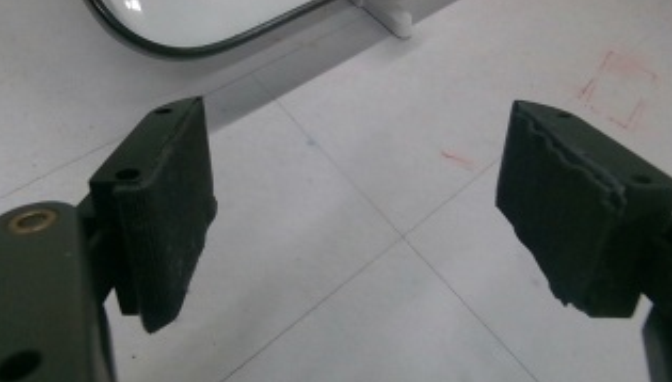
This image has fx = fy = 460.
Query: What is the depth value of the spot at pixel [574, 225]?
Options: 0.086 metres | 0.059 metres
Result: 0.086 metres
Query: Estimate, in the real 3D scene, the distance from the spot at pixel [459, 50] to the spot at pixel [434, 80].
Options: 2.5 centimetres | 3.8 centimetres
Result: 2.5 centimetres
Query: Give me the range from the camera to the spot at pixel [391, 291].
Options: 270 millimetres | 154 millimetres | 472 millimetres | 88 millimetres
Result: 154 millimetres
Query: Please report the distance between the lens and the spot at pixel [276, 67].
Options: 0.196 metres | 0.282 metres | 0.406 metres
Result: 0.196 metres
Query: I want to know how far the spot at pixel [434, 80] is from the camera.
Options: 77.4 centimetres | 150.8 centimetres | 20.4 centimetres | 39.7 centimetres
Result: 20.4 centimetres
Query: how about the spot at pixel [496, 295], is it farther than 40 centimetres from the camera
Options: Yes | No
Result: No
